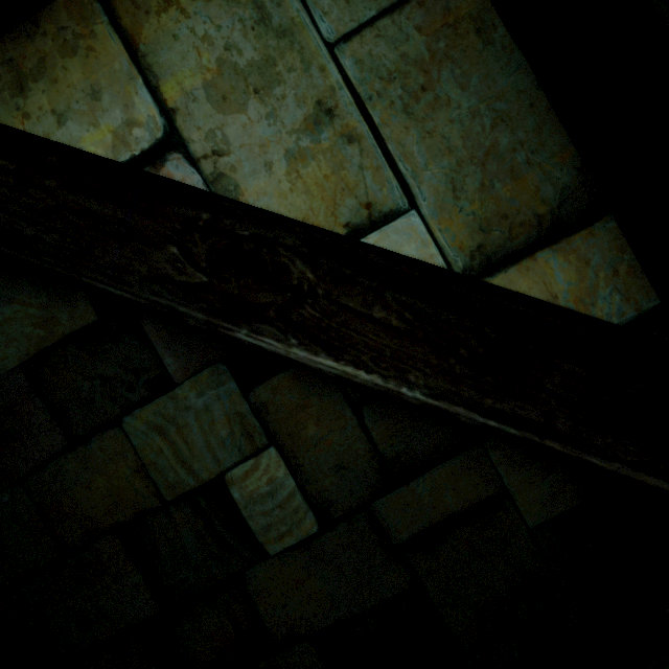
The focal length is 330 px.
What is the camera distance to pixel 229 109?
804mm

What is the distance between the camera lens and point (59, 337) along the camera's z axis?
1.49m

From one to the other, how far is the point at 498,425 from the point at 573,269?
0.41 m

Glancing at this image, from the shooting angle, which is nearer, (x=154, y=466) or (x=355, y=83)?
(x=355, y=83)

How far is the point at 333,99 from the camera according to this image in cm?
79

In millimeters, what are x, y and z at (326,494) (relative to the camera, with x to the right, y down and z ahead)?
(-34, 704, 1468)

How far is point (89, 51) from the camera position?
815mm

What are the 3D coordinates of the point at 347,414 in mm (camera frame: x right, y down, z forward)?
(57, 346, 1449)

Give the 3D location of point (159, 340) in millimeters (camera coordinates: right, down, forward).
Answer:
(-768, 25, 1468)

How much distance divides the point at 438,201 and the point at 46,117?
0.98 m

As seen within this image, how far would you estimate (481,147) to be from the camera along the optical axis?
2.56ft

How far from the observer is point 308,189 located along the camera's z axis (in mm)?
802

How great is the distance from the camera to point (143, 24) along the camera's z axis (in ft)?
2.65

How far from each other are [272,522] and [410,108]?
1.60 meters

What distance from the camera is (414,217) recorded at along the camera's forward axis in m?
0.79

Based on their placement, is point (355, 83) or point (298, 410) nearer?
point (355, 83)

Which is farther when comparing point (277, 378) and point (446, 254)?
point (277, 378)

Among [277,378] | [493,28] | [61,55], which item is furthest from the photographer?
[277,378]

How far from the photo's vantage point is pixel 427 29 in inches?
30.5

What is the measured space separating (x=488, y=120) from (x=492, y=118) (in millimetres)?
11

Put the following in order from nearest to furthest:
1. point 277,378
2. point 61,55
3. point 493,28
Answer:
point 493,28, point 61,55, point 277,378

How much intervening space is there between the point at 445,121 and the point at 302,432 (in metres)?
1.21

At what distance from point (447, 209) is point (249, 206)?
58 cm
